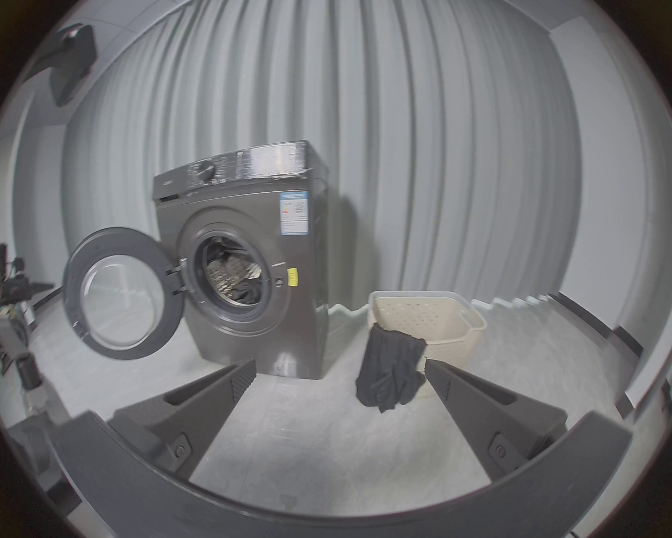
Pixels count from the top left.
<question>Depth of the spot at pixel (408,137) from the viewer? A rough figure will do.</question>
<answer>About 78 centimeters.</answer>
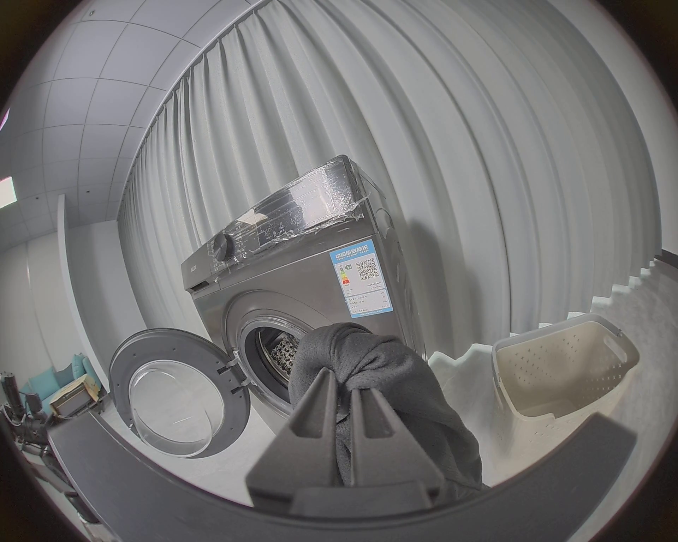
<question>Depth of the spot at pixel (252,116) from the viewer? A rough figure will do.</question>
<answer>About 80 centimeters.</answer>
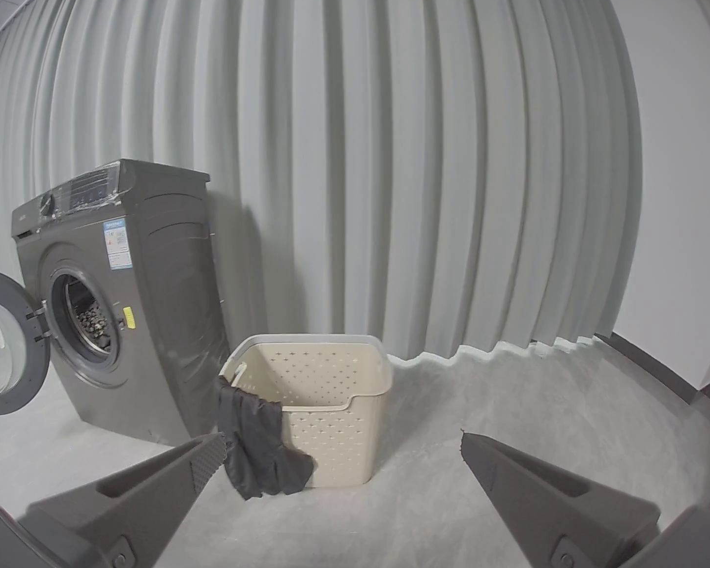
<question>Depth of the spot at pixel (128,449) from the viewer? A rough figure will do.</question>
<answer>About 56 centimeters.</answer>
